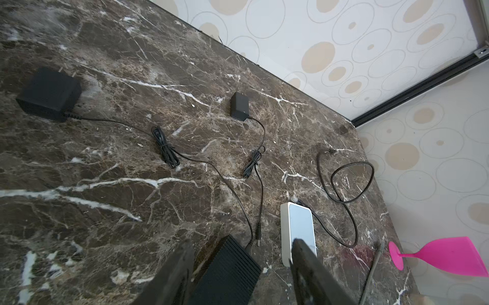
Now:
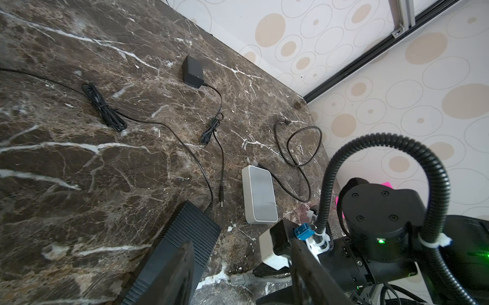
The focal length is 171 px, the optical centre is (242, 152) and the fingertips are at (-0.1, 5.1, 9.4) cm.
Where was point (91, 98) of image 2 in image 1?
[156, 138]
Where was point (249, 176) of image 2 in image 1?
[289, 214]
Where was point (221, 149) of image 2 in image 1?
[261, 182]
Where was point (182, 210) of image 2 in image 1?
[224, 245]
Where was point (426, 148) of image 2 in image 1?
out of view
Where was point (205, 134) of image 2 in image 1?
[247, 168]
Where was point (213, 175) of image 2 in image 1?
[252, 210]
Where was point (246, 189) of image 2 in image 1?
[284, 228]
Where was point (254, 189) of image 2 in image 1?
[292, 229]
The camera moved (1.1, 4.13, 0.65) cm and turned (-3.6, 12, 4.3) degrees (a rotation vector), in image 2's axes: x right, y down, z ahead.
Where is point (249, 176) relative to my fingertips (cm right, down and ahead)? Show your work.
Same point in image 1: (289, 214)
Lens distortion: small, but non-square pixels can throw off triangulation
Estimated depth ≈ 33.7 cm
Right of the camera ≈ 1.6 cm
Down from the camera ≈ 4.4 cm
Offset = (right, down, depth) - fingertips = (1.6, 4.4, 33.7) - (-0.1, 5.1, 9.4) = (1.7, -0.7, 24.3) cm
Between the fingers? no
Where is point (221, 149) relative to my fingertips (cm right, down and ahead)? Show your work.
Same point in image 1: (261, 182)
Lens distortion: small, but non-square pixels can throw off triangulation
Estimated depth ≈ 33.5 cm
Right of the camera = (x - centre x) · depth / focal length = (221 - 242) · 33.5 / 171 = -4.1 cm
Down from the camera = (y - centre y) · depth / focal length = (149 - 152) · 33.5 / 171 = -0.6 cm
Offset = (right, down, depth) - fingertips = (-4.1, -0.6, 33.5) - (-0.1, 5.1, 9.4) = (-4.0, -5.7, 24.1) cm
Between the fingers? no
